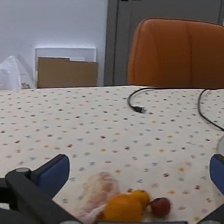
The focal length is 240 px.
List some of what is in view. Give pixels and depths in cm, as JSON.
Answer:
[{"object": "table", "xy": [47, 130], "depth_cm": 40.4}, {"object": "small red fruit", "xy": [161, 206], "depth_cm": 24.7}, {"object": "smaller orange fruit", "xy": [140, 196], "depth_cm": 25.6}]

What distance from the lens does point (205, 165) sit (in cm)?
32.8

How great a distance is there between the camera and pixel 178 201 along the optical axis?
0.272 meters

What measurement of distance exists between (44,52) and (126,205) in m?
1.619

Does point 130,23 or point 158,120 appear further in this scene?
point 130,23

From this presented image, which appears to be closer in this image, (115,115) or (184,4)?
(115,115)

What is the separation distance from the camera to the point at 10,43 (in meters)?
1.641

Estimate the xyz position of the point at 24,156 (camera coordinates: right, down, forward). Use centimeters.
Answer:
(-13.4, 6.7, 34.2)

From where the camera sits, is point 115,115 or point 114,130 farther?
point 115,115

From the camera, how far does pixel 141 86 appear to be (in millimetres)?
602

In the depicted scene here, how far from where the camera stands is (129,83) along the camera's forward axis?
1.996 feet

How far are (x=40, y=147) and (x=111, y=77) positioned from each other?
147.7 cm

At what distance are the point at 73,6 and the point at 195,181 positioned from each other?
1558 millimetres

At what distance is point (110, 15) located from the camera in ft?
5.192

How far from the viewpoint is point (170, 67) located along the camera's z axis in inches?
26.70

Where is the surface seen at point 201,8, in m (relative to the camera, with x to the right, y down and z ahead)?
(0.650, -0.776, 1.577)

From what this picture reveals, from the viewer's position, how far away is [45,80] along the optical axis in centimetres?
171.7

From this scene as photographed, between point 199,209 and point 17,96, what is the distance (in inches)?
17.43
